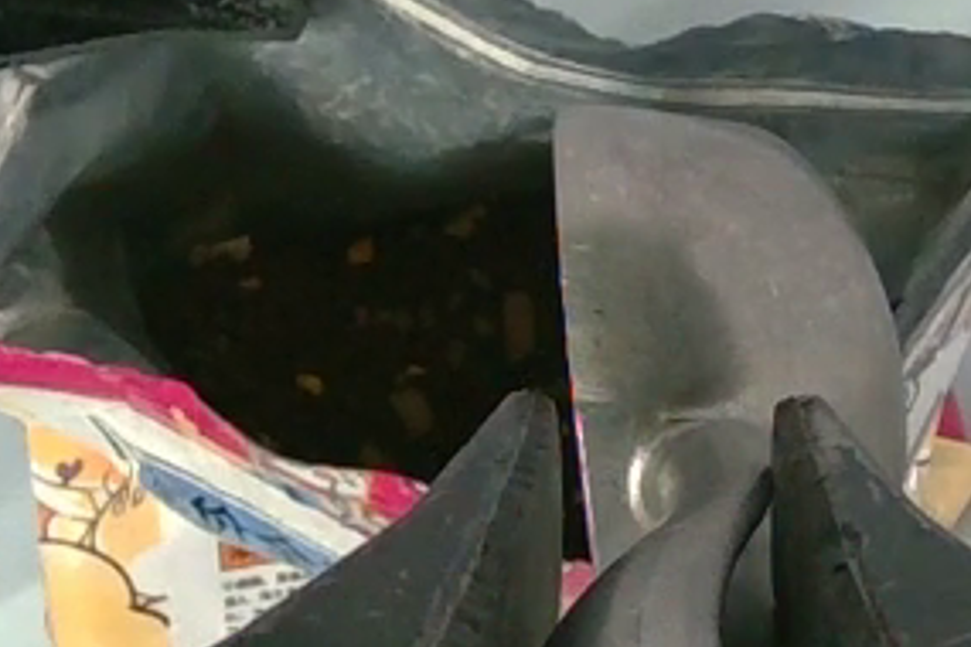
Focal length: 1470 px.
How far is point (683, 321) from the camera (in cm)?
17.0
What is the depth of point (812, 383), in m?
0.17
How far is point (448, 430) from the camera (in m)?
0.47
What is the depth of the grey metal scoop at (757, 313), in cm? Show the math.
Actual span ~ 4.0 cm
Endpoints: (567, 338), (885, 297)
Span in the image = sqrt((885 - 567)**2 + (338 - 297)**2) = 321 px
Distance = focal length * actual span / span in the image = 1470 * 4.0 / 321 = 18.3 cm
